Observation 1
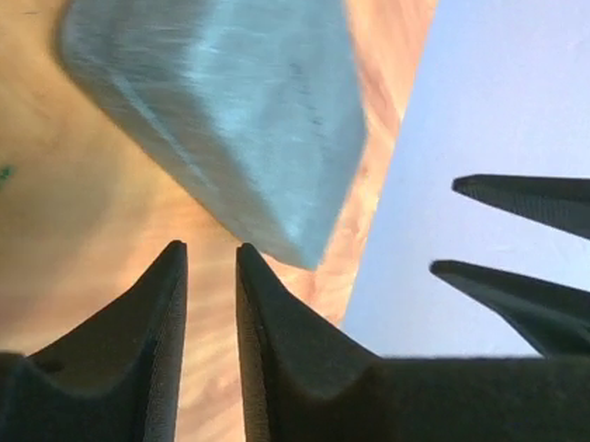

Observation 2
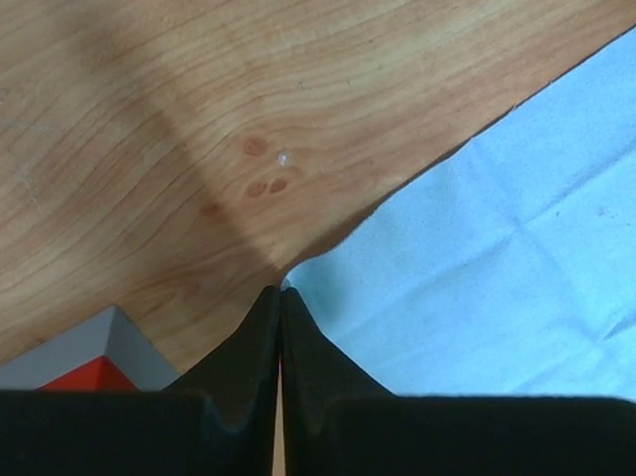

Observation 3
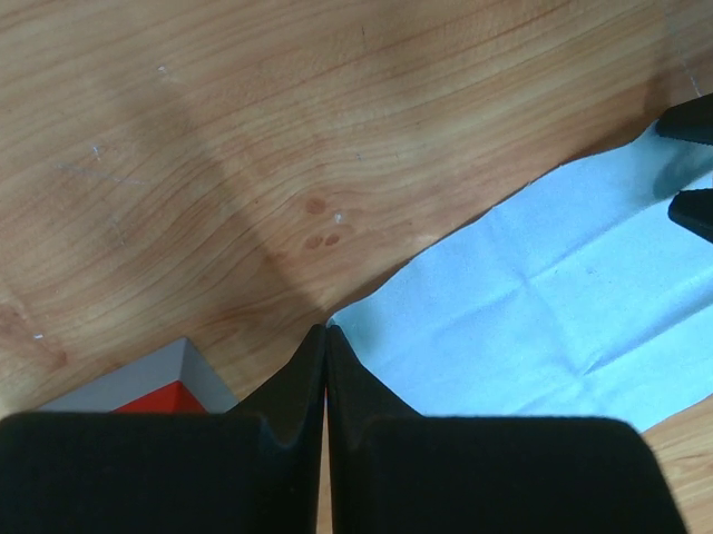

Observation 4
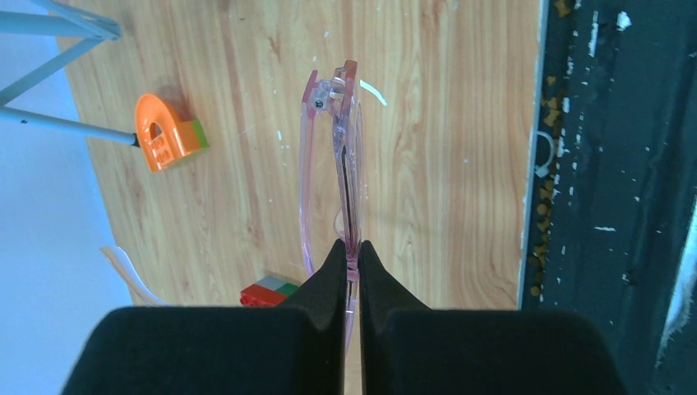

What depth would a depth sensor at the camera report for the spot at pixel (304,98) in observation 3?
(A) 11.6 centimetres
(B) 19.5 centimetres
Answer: (A)
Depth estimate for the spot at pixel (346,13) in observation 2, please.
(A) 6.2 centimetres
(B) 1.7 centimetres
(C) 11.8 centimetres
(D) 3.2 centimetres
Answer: (C)
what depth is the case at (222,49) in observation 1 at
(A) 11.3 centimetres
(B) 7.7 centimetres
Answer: (A)
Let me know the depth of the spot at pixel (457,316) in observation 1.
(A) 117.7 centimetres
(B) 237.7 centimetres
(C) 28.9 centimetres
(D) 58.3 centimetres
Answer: (D)
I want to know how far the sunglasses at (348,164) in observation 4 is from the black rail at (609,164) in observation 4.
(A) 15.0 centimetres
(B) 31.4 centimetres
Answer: (A)
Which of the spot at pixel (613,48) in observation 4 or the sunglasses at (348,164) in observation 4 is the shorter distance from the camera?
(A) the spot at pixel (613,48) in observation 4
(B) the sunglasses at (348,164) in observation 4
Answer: (B)
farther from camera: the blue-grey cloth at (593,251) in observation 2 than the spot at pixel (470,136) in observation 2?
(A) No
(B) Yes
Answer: (B)
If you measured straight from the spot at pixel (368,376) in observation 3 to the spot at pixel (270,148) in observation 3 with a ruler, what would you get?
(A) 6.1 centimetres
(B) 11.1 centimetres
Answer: (A)
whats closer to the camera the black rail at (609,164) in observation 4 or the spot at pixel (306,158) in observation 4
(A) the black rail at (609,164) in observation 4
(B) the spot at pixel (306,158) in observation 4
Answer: (A)
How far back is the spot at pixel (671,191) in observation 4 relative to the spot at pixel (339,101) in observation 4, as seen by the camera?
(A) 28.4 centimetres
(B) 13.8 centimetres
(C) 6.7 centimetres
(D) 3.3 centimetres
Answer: (C)
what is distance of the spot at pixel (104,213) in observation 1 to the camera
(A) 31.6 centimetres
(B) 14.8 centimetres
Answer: (B)
